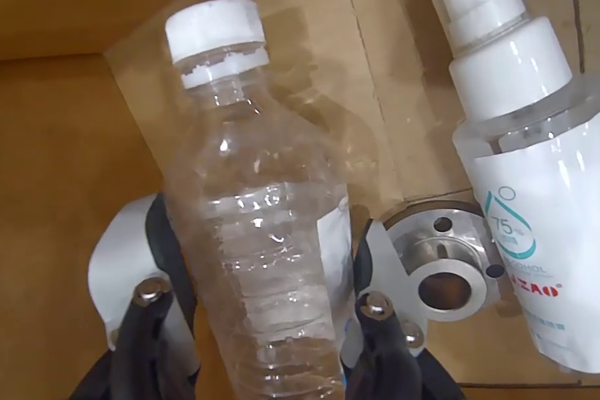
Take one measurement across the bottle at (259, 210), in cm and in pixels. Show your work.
Actual span ≈ 5.8 cm
Edge pixels: (180, 240), (343, 179)
Span in the image = sqrt((343 - 180)^2 + (240 - 179)^2) = 174 px
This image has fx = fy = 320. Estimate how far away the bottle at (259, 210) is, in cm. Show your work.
Distance = focal length * actual span / span in the image = 320 * 5.8 / 174 = 10.7 cm
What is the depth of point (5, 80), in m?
0.115
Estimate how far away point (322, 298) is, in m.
0.112
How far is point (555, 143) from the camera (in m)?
0.076
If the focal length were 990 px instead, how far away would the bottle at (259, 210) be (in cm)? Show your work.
Distance = focal length * actual span / span in the image = 990 * 5.8 / 174 = 33.0 cm
